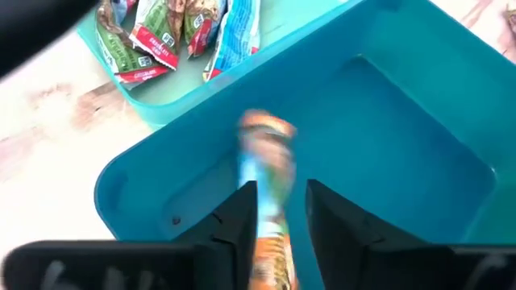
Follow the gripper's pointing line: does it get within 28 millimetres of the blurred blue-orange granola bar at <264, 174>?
Yes

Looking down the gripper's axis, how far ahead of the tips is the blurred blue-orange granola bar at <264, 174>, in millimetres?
48 millimetres

